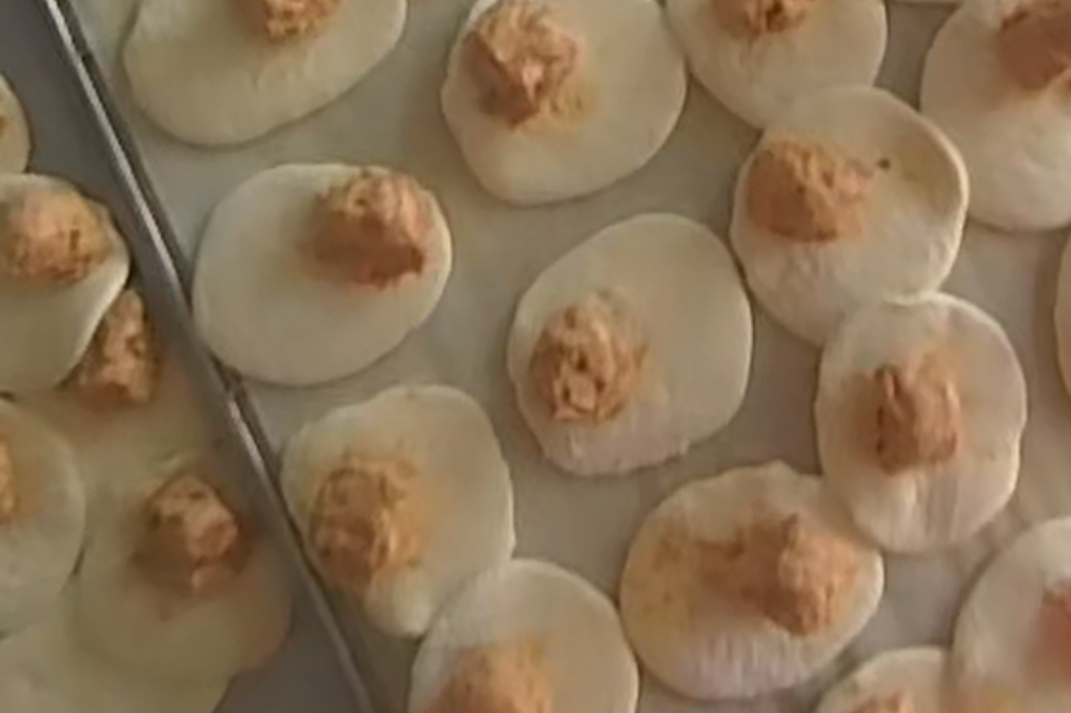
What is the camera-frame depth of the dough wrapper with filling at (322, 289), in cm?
55.7
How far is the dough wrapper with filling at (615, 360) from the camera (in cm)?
55.7
